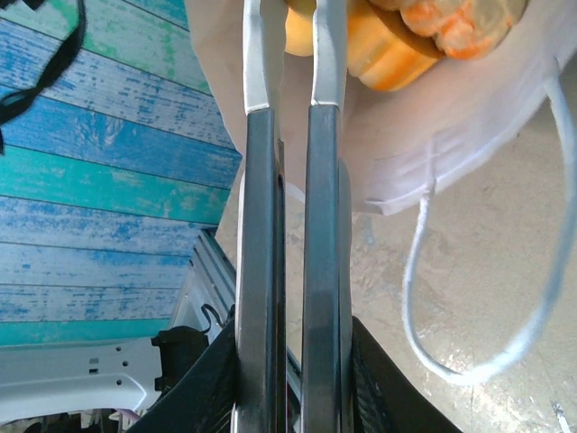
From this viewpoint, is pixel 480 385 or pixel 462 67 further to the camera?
pixel 480 385

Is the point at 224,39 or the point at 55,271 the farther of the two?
the point at 55,271

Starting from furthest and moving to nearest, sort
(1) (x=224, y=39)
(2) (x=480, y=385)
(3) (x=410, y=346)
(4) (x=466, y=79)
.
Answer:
1. (3) (x=410, y=346)
2. (2) (x=480, y=385)
3. (4) (x=466, y=79)
4. (1) (x=224, y=39)

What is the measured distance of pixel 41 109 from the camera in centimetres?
49.9

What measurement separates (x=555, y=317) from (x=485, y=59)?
0.170m

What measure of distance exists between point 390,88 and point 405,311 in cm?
18.7

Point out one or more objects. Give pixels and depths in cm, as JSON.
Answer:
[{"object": "fake bread", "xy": [397, 54], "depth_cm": 22.4}]

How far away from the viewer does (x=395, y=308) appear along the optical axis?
0.325 m

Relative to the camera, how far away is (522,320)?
241mm

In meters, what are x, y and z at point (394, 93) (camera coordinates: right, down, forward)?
(0.076, -0.087, 0.254)

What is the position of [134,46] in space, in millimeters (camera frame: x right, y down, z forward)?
(-228, -249, 519)

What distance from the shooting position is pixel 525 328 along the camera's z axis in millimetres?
240

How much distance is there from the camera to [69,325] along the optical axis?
0.669 meters

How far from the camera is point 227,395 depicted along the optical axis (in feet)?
0.215

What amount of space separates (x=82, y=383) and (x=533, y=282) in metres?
0.391

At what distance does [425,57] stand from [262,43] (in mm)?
170

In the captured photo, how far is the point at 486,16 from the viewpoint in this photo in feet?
0.645

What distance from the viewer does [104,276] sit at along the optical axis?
0.659 meters
